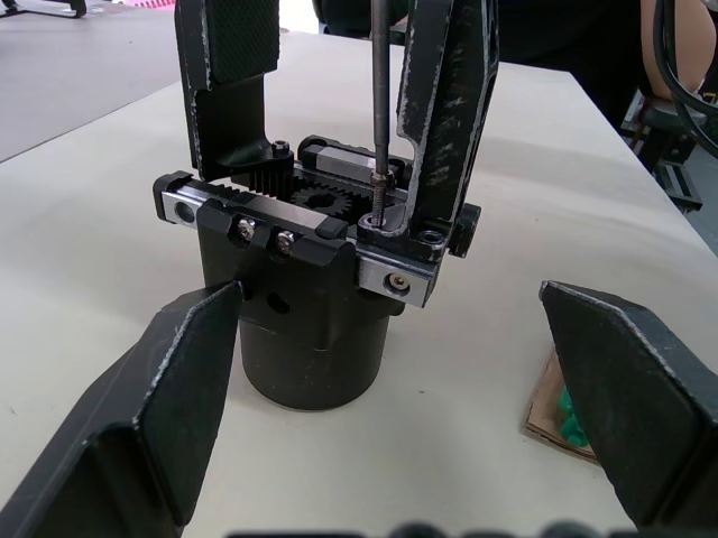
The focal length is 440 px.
Q: As seen in the photo, which lies farther from the camera: point (619, 463) or point (206, 269)?
A: Point (206, 269) is farther.
Q: Depth of point (211, 314) from the viewer? Use inches.
A: It's 3.2 in away.
Q: am i right that point (252, 154) is further from camera than point (672, 385)
A: Yes
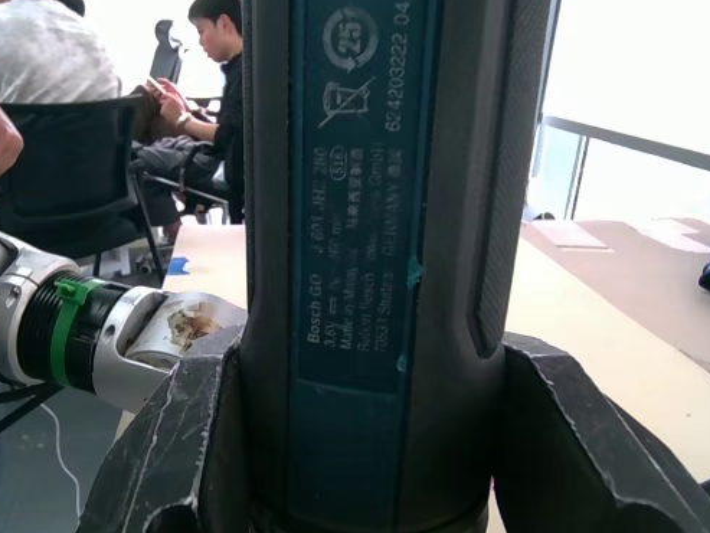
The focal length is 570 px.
Q: As seen in the photo, which lies farther from the camera: point (58, 365) or point (454, 297)?
A: Point (58, 365) is farther.
Q: Depth of point (415, 392) from the viewer? Use inches.
A: It's 2.7 in away.
Q: am i right that point (100, 383) is further from camera than point (473, 434)
A: Yes
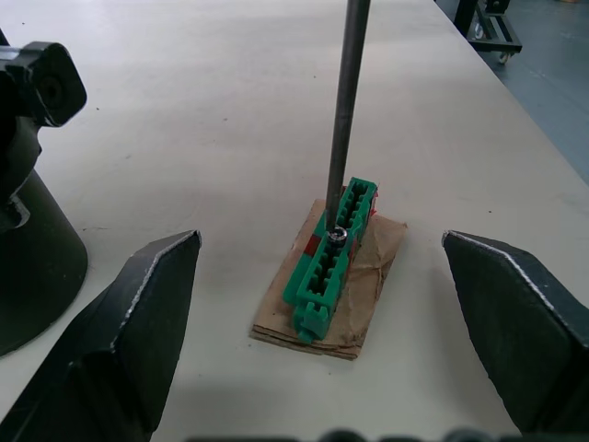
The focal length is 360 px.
Q: Depth of point (406, 322) from the viewer? Use inches.
A: It's 3.5 in away.
Q: am i right that point (369, 277) is further from camera than point (479, 417)
A: Yes
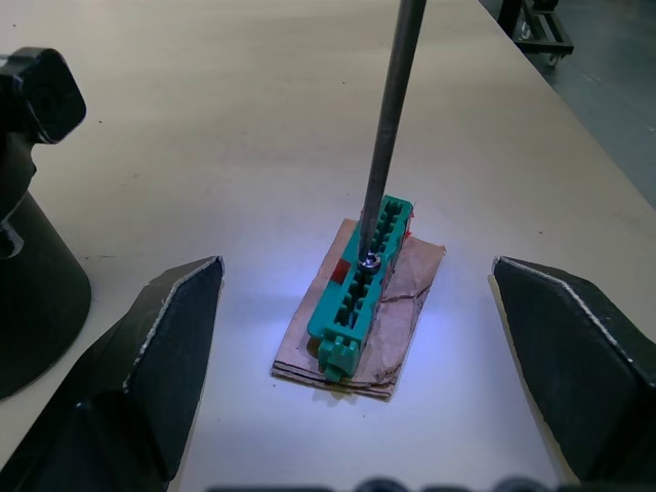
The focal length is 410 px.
Q: Depth of point (447, 27) from the viewer? Use inches.
A: It's 8.8 in away.
Q: am i right that point (381, 381) is further from camera than point (243, 98)
A: No
